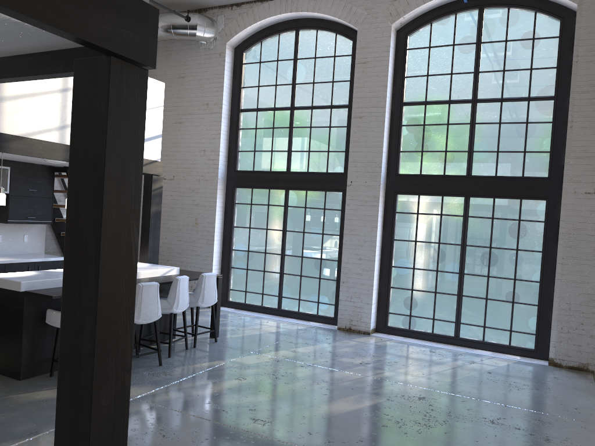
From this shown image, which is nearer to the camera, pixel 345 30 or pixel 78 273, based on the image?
pixel 78 273

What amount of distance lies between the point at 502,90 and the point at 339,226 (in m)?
3.17

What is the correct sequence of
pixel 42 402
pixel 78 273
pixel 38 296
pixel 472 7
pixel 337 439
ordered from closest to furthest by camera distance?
1. pixel 78 273
2. pixel 337 439
3. pixel 42 402
4. pixel 38 296
5. pixel 472 7

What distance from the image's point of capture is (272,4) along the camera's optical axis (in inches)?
344

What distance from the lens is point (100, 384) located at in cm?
159

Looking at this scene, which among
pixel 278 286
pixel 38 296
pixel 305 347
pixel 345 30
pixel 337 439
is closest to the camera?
pixel 337 439

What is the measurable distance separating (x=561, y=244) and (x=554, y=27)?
300 centimetres

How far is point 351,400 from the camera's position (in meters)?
5.00

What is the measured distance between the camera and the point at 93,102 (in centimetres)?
156

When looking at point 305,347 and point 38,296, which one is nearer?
point 38,296

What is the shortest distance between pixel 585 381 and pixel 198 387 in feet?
14.9

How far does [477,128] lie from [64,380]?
7.09m

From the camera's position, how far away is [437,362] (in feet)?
21.6

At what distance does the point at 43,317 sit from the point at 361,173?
4876 millimetres

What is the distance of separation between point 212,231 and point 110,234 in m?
7.76

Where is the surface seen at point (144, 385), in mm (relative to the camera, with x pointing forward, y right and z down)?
(5030, -1495, 1513)

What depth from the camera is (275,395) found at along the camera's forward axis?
5013mm

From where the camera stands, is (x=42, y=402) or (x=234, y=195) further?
(x=234, y=195)

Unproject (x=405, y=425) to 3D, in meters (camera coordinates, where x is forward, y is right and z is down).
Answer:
(4.47, 0.94, 1.69)

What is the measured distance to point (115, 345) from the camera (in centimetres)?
163

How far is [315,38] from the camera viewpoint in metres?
8.73

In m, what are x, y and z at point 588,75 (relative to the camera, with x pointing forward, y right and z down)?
(6.62, 3.74, -1.99)

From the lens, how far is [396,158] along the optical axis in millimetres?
8018
